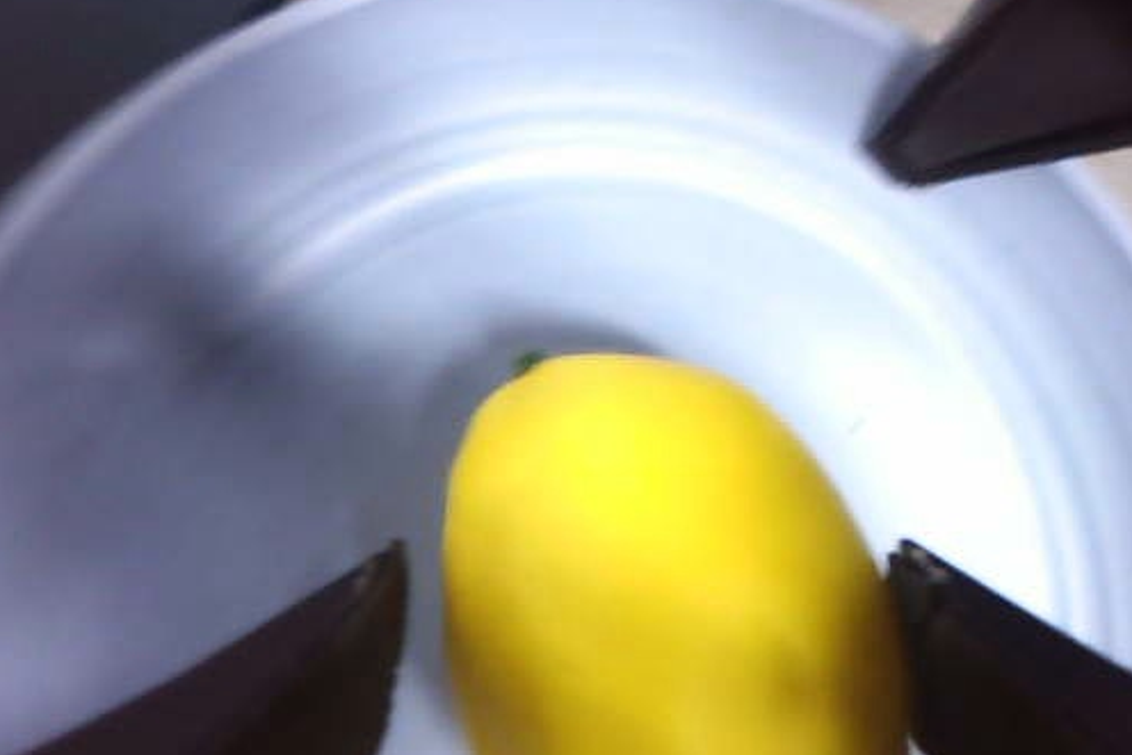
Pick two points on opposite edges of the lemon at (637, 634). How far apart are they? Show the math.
True size ≈ 4.5 cm
Opposite edges: (446, 634), (893, 634)
Apparent size = 893 − 446 = 447 px
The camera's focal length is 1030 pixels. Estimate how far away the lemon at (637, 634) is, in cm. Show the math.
Distance from the camera = focal length × true size / apparent size = 1030 × 4.5 / 447 = 10.4 cm
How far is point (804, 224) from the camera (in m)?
0.206
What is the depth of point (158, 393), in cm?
18.0
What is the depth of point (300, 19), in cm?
16.3
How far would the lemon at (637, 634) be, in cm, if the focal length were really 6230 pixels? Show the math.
Distance from the camera = focal length × true size / apparent size = 6230 × 4.5 / 447 = 62.7 cm
